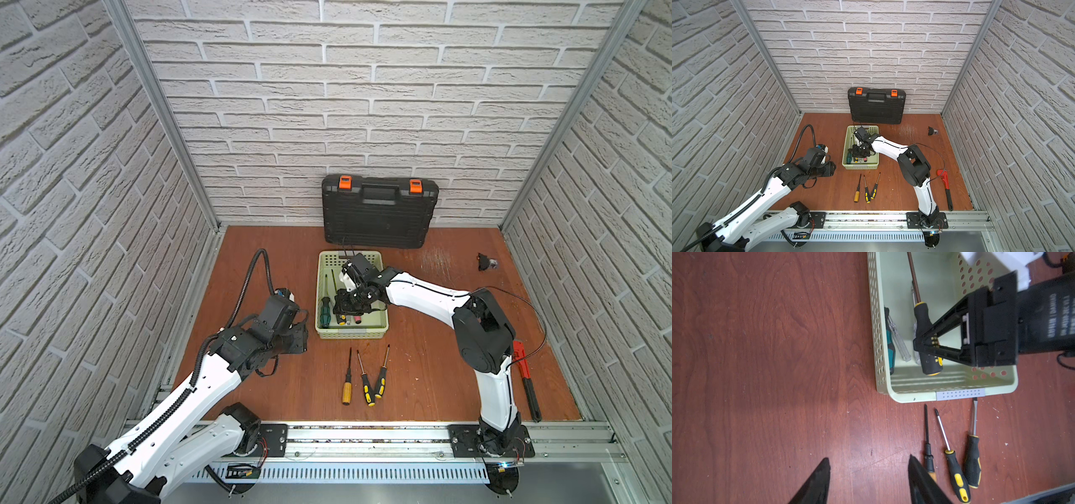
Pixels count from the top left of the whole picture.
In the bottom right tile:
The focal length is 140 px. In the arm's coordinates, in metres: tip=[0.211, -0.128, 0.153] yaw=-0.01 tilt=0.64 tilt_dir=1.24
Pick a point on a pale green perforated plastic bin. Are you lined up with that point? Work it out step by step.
Pale green perforated plastic bin: at (912, 397)
Going straight down, the gripper lands at: (852, 424)
Gap right in the picture ≈ 0.065 m
Gap up in the picture ≈ 0.040 m
Picture right, in the arm's axes = (cos(yaw), sin(yaw)) = (cos(-0.01), sin(-0.01)) = (1.000, -0.010)
Picture up, in the arm's axes = (-sin(yaw), cos(yaw)) = (0.010, 1.000)
Move = gap right × picture right + gap up × picture up = 0.065 × (1.000, -0.010) + 0.040 × (0.010, 1.000) = (0.065, 0.039) m
Target = tip + move = (0.211, -0.128) + (0.065, 0.039) = (0.276, -0.089) m
Distance to move = √(0.065² + 0.039²) = 0.076 m
Lined up (within 0.02 m)? 0.076 ≥ 0.02, so no
